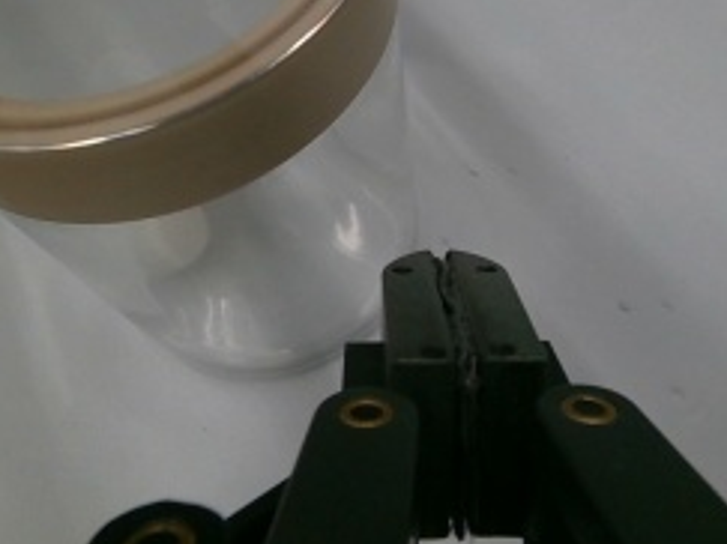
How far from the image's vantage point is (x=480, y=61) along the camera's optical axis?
19.3 cm

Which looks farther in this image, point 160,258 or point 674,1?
point 674,1

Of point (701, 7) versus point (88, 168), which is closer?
point (88, 168)

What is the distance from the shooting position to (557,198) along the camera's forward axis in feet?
0.56

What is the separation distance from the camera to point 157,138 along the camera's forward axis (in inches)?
3.50

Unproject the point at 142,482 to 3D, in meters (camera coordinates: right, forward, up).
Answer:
(-0.051, 0.151, -0.048)

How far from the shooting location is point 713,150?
0.556ft

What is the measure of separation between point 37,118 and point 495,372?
0.07 metres

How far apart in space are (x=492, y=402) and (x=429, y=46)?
0.492 ft

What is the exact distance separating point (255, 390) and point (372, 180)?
0.210ft

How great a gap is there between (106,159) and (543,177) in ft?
0.39

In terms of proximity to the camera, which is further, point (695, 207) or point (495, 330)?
point (695, 207)

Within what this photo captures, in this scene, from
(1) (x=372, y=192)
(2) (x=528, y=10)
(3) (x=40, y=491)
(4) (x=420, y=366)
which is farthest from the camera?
(2) (x=528, y=10)

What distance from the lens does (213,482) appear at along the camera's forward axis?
14.9 centimetres

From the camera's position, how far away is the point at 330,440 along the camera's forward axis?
0.07 metres

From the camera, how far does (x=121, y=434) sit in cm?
15.7

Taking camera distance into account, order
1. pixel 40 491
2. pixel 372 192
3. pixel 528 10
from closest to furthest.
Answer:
1. pixel 40 491
2. pixel 372 192
3. pixel 528 10

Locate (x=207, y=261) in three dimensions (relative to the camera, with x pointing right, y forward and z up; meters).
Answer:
(-0.040, 0.170, 0.003)

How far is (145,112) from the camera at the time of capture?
88 millimetres

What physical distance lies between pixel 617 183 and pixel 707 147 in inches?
1.07

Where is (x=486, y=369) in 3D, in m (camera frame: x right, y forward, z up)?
(0.014, 0.074, -0.011)

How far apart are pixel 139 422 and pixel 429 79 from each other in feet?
0.41

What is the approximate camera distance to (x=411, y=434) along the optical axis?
0.07 m
